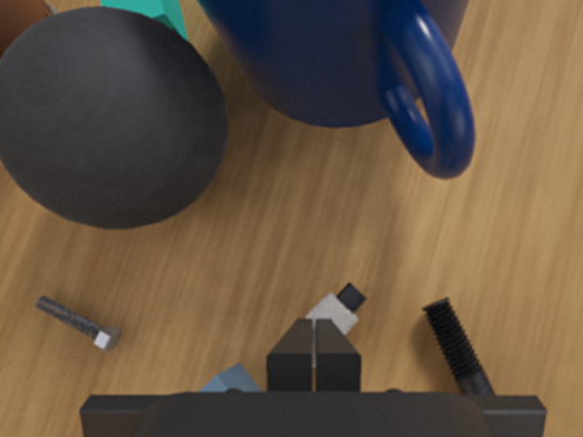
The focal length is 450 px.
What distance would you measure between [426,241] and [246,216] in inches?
2.55

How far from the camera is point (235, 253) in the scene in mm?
165

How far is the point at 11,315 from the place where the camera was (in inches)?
6.98

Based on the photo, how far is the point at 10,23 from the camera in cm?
15.2

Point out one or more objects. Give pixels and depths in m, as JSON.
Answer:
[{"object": "mug", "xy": [344, 23], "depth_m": 0.100}, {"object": "ball", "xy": [108, 117], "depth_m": 0.112}, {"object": "bolt", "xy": [457, 349], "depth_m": 0.136}]

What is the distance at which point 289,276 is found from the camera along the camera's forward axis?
160 mm

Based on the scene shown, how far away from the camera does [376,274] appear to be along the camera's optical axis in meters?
0.155

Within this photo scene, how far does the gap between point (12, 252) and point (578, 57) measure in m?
0.223

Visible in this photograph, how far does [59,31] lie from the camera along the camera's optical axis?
11.5 cm

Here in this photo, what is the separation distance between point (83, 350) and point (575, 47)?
0.683ft

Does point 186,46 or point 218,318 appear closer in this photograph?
point 186,46

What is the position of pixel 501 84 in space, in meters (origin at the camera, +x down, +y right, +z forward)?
(-0.048, 0.075, 0.157)

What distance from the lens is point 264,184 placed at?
0.167 meters

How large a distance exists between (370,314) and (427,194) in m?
0.046

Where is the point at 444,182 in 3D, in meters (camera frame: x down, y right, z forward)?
(-0.013, 0.054, 0.155)

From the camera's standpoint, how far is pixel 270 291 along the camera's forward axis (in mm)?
161
